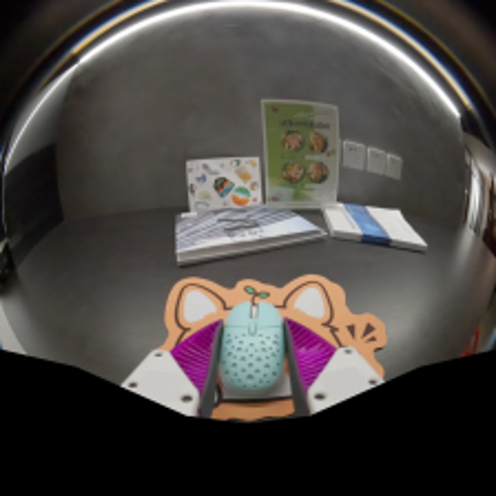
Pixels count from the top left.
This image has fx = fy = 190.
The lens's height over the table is 179 millimetres.
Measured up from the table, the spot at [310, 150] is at 183 millimetres.
